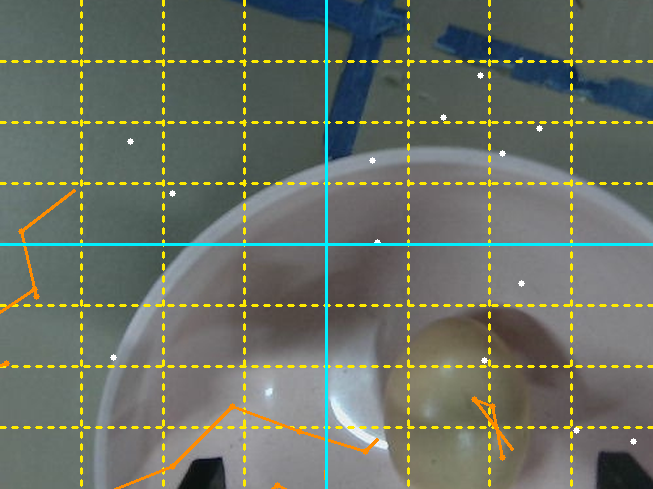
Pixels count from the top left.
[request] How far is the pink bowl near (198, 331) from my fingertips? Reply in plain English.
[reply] It's 3 inches.
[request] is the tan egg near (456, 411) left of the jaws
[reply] no
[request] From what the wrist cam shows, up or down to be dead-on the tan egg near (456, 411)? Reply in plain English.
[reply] Go up to aim at the tan egg near (456, 411).
